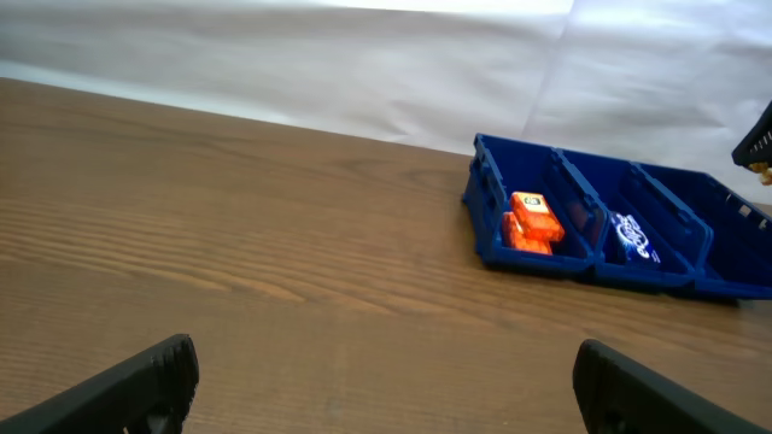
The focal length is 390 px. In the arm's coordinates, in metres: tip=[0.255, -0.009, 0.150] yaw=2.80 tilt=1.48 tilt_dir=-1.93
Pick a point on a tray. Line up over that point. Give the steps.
Tray: pixel (676, 280)
Going straight down, the gripper lands: below the image
Offset right in the image ≈ 0.294 m
Offset up in the image ≈ 0.235 m
Image right, in the arm's axes = (cos(yaw), sin(yaw)) = (cos(2.80), sin(2.80)) = (-0.942, 0.335)
Image up, in the arm's axes = (-sin(yaw), cos(yaw)) = (-0.335, -0.942)
Move = offset right × image right + offset up × image up = 0.294 × (-0.942, 0.335) + 0.235 × (-0.335, -0.942) = (-0.356, -0.123) m
New position = tip + move = (0.255, -0.009) + (-0.356, -0.123) = (-0.101, -0.132) m
Length of the move = √((-0.356)² + (-0.123)²) = 0.377 m
Lined up before moving (within 0.02 m)? 0.377 ≥ 0.02, so no
